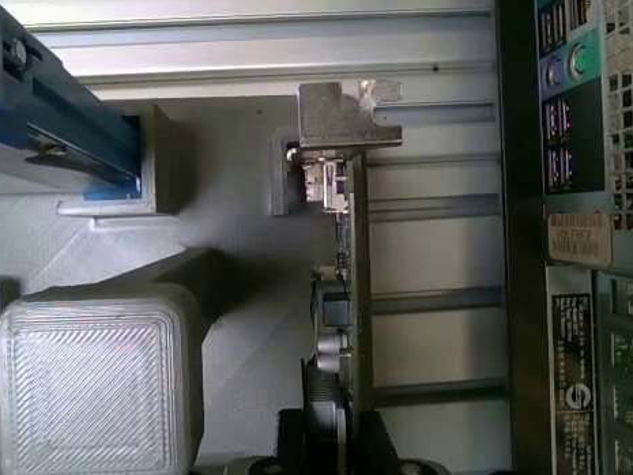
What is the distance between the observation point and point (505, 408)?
9.20 inches

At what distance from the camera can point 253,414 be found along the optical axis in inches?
8.59

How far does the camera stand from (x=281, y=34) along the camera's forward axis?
222 mm

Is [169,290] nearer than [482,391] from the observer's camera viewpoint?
Yes

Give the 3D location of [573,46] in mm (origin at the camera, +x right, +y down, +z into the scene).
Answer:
(90, -67, 189)

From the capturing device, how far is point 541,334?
0.712 ft

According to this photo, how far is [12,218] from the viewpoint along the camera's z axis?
0.206 meters

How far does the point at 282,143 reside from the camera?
17.9cm

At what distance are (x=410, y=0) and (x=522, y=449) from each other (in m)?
0.190

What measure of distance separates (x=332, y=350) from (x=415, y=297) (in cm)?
9.1

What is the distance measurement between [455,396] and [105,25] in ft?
0.705

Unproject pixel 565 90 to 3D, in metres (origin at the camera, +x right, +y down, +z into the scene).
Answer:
(0.090, -0.053, 0.196)

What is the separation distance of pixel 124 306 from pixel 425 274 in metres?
0.171

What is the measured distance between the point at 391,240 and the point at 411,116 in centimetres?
5.3

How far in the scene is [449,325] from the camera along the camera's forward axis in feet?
0.760

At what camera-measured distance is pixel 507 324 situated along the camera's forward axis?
233 mm

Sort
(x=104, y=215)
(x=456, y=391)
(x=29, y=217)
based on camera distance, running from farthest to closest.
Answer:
(x=456, y=391) → (x=29, y=217) → (x=104, y=215)

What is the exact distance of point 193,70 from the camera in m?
0.219

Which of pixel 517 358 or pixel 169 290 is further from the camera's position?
pixel 517 358

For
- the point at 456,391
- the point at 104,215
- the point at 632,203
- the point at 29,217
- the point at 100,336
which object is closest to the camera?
the point at 100,336

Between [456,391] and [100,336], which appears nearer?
[100,336]

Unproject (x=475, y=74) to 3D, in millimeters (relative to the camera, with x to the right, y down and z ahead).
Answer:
(68, -70, 230)

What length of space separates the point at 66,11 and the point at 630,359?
0.268m
